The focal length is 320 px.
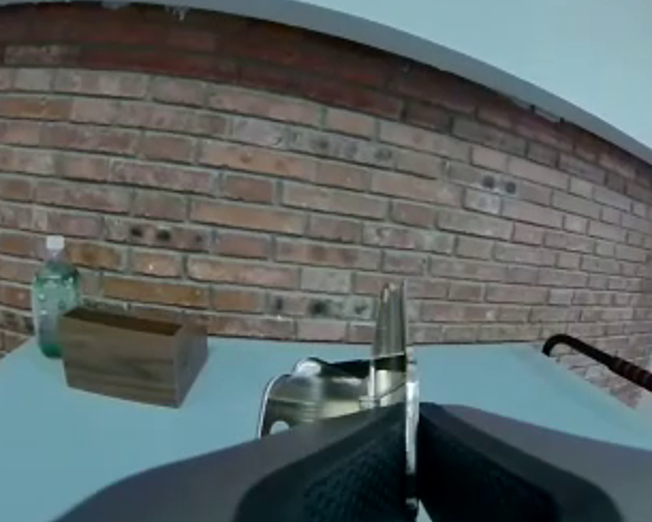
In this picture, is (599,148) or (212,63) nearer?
(212,63)

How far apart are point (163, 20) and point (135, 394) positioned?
0.699 meters

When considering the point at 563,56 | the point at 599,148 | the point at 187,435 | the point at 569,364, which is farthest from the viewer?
the point at 569,364

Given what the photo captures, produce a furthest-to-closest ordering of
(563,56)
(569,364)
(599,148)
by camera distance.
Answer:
(569,364) → (599,148) → (563,56)

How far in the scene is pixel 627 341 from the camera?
0.904 meters

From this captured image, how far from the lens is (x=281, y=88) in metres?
0.633

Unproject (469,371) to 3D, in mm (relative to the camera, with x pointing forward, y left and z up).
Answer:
(653, -310, -254)

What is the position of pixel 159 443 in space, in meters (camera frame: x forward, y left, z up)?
(0.388, 0.224, -0.232)

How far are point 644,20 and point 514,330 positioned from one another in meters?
1.094

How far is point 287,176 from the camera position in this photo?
0.670m

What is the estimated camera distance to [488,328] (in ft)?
2.618

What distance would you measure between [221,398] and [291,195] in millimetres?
404

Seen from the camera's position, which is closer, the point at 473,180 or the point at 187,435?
the point at 187,435

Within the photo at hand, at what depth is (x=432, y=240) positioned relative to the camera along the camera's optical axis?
731 mm

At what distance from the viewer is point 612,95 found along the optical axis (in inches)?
22.30

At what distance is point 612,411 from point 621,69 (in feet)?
2.943

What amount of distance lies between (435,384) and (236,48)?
79.9 cm

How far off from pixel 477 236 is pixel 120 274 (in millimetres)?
825

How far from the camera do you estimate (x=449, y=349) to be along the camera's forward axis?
757 millimetres

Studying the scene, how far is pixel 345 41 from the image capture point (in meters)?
0.622

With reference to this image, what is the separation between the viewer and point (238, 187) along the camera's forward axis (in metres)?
0.665

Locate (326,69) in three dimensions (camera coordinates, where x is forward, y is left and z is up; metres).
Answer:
(0.632, 0.016, 0.405)
